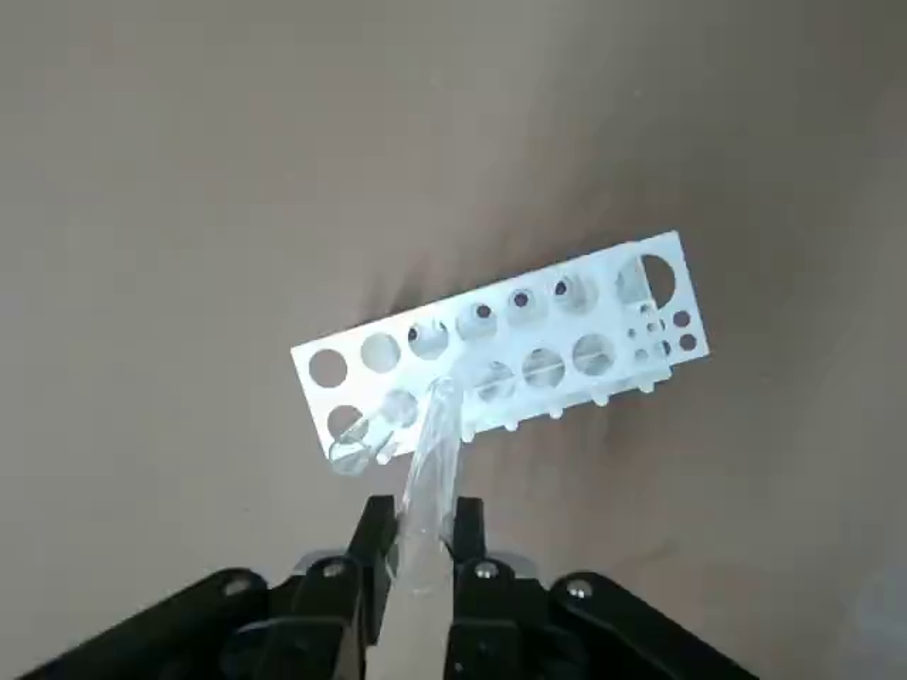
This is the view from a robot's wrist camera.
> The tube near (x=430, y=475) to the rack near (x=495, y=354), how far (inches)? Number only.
5.9
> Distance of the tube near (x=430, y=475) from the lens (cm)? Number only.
16.0
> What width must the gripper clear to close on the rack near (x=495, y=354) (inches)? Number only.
3.1
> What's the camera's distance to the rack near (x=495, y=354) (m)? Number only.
0.303
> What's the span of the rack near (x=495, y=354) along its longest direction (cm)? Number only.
22.1
